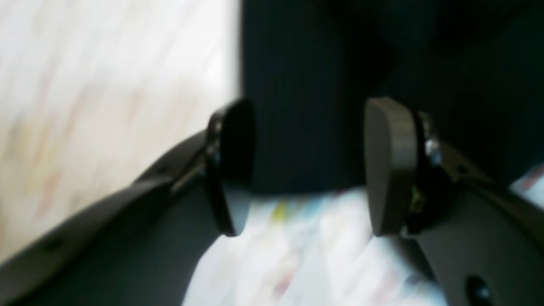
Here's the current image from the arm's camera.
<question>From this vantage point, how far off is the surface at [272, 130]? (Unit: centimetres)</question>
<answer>19.7 centimetres</answer>
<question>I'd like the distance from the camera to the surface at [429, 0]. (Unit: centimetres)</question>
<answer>17.9 centimetres</answer>
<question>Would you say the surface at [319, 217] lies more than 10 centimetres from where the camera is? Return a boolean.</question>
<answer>True</answer>
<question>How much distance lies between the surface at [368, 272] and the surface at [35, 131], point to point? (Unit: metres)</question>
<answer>0.219 metres</answer>
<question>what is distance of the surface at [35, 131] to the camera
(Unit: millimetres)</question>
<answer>206 millimetres</answer>
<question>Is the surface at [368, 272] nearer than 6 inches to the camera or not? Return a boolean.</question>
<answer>False</answer>
